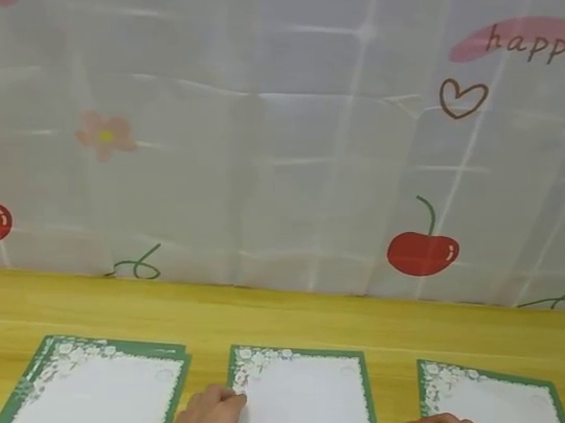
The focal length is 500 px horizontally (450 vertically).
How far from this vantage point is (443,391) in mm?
596

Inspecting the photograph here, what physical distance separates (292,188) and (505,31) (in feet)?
0.977

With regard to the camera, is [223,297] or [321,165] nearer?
[321,165]

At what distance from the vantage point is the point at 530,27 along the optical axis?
0.495 meters

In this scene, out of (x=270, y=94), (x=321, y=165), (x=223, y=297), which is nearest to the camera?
(x=270, y=94)

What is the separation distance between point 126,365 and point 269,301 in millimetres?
212

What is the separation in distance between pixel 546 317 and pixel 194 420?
0.533m

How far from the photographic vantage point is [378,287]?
720 mm

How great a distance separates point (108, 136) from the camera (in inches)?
22.95

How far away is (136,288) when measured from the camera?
699 millimetres

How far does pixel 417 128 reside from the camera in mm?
562

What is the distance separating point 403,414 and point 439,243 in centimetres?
24.5

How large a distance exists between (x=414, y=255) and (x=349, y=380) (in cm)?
20.5

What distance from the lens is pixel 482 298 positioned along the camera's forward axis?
726 mm

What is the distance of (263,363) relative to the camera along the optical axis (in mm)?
611

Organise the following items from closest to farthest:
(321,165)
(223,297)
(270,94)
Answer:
(270,94)
(321,165)
(223,297)

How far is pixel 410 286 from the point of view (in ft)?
2.360

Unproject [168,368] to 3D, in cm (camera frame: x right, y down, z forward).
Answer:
(-13.5, 20.7, 59.2)

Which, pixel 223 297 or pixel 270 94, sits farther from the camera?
pixel 223 297

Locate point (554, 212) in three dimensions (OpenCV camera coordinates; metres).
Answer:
(0.349, 0.002, 0.635)

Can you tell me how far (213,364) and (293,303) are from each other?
158 mm

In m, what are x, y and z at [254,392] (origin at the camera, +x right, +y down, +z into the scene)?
(-0.032, 0.231, 0.575)
